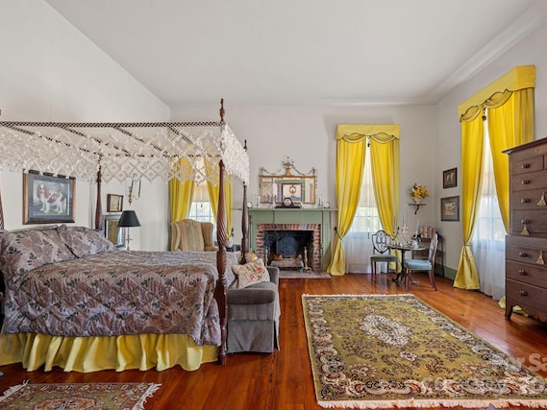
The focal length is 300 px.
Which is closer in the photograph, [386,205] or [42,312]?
[42,312]

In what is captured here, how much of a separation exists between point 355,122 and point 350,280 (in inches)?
130

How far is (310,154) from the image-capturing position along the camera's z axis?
646 centimetres

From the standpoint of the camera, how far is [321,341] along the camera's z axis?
3.00 metres

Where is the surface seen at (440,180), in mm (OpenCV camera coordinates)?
(3433, -512, 6064)

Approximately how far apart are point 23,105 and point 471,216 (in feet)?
20.2

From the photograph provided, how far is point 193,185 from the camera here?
6.50m

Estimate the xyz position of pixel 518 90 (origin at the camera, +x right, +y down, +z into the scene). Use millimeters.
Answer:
(3222, -1502, 3851)

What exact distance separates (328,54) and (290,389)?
13.8 feet

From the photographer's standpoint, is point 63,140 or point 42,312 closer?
point 42,312

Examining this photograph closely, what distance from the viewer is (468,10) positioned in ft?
11.1

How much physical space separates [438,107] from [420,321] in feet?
15.4

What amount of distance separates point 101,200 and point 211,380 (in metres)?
3.06

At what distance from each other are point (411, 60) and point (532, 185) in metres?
2.52

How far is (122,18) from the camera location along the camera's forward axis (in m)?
3.65

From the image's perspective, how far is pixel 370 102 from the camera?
623cm

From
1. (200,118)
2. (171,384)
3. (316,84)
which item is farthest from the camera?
(200,118)

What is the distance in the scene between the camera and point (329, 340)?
302cm

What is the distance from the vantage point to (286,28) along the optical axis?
3.78 metres

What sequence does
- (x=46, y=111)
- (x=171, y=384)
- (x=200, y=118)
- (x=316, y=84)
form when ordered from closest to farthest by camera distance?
(x=171, y=384) → (x=46, y=111) → (x=316, y=84) → (x=200, y=118)

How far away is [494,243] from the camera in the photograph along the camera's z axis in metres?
4.42

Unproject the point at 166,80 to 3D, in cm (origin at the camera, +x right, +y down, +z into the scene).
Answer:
(-187, -220, 538)
